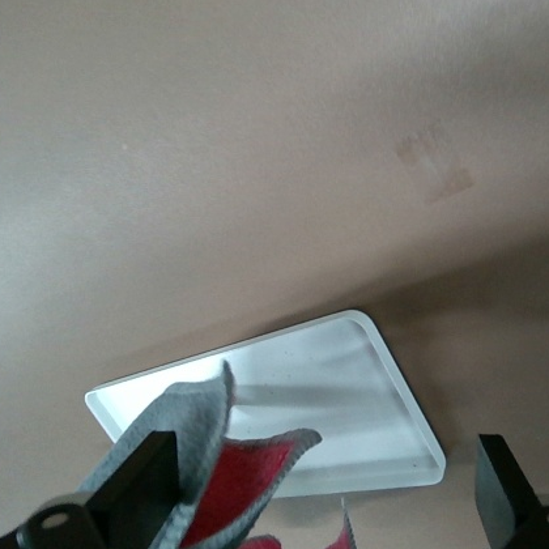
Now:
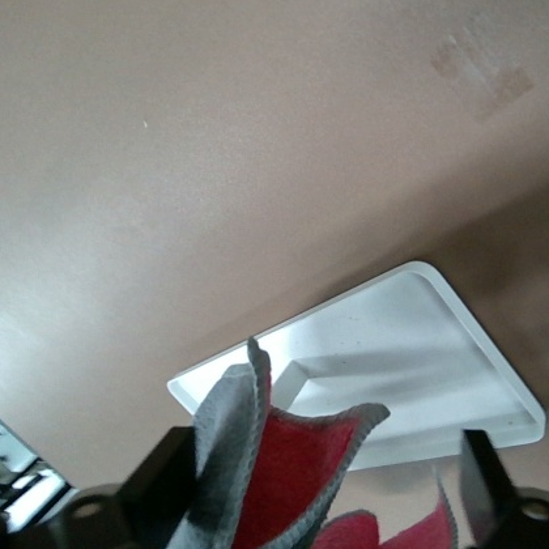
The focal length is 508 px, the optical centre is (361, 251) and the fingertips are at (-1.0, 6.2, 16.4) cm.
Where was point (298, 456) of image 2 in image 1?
[225, 473]
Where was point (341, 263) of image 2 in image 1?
[286, 302]
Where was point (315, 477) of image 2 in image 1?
[243, 492]
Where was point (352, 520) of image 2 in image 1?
[258, 544]
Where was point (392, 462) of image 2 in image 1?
[303, 493]
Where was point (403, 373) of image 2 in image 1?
[325, 409]
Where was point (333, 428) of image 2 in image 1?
[267, 449]
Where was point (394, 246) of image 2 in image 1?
[337, 294]
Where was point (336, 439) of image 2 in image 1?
[270, 458]
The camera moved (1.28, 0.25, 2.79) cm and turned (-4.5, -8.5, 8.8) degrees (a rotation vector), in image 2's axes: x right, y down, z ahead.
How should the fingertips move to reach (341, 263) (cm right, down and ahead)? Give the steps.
Same point in image 1: (286, 302)
Lens distortion: small
Without the rotation = (286, 302) rotated by (4.5, 8.5, -8.8) degrees = (367, 267)
Disparity in x = 367 - 341 = 26 px
Pixels from centre = 367 - 361 = 6 px
Depth = (focal length × move right - pixels from centre × move ahead) / disparity = (508 × 1.28 - 6 × 2.79) / 26 = (650.24 - 16.74) / 26 = 633.5 / 26 = 24.4 cm
Right of the camera = (x - centre x) × depth / focal length = (341 - 361) × 24.4 / 508 = -1.0 cm
Down from the camera = (y - centre y) × depth / focal length = (263 - 251) × 24.4 / 508 = 0.6 cm
From the fingertips = (right, down, depth) - fingertips = (-1.0, 0.6, 24.4) - (-1.0, 6.2, 16.4) = (0.0, -5.6, 8.0) cm
Between the fingers? no
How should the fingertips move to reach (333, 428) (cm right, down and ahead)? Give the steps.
Same point in image 1: (267, 449)
Lens distortion: small
Without the rotation = (267, 449) rotated by (4.5, 8.5, -8.8) degrees = (372, 408)
Disparity in x = 372 - 333 = 39 px
Pixels from centre = 372 - 361 = 11 px
Depth = (focal length × move right - pixels from centre × move ahead) / disparity = (508 × 1.28 - 11 × 2.79) / 39 = (650.24 - 30.69) / 39 = 619.55 / 39 = 15.9 cm
Right of the camera = (x - centre x) × depth / focal length = (333 - 361) × 15.9 / 508 = -0.9 cm
Down from the camera = (y - centre y) × depth / focal length = (428 - 251) × 15.9 / 508 = 5.5 cm
From the fingertips = (right, down, depth) - fingertips = (-0.9, 5.5, 15.9) - (-1.0, 6.2, 16.4) = (0.1, -0.7, -0.5) cm
Between the fingers? yes
